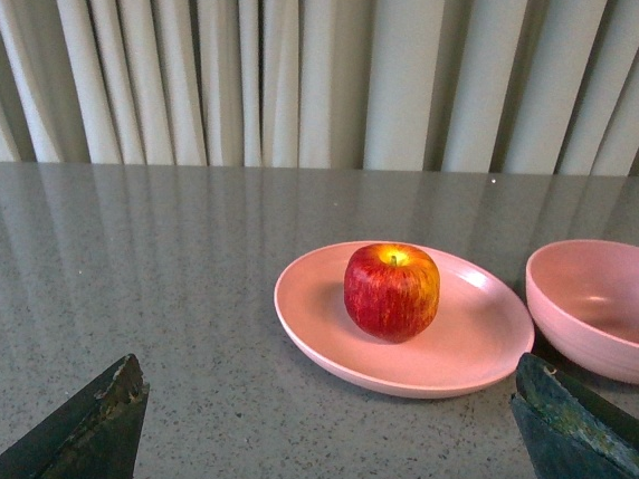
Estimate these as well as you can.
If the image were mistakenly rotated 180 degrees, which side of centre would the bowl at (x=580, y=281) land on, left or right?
left
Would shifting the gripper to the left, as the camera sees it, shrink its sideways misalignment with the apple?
no
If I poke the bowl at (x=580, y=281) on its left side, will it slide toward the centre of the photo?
no
